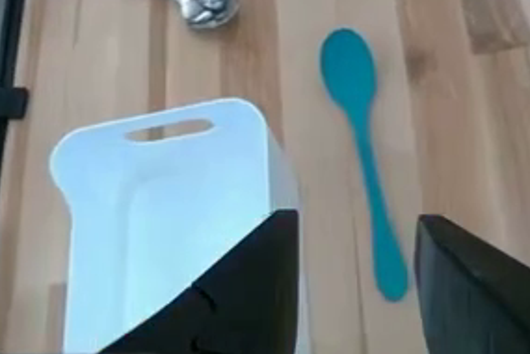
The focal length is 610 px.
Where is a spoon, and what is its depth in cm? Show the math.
Location: (363, 170)
Edges: (341, 28), (384, 298)
Apparent size = √((384 - 341)² + (298 - 28)²) = 273 px
True size ≈ 17.8 cm
Depth = focal length · true size / apparent size = 610 · 17.8 / 273 = 39.8 cm
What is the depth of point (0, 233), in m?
0.45
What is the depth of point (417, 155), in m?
0.38
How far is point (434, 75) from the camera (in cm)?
39.8
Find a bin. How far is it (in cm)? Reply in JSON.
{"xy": [173, 235], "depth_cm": 40.8}
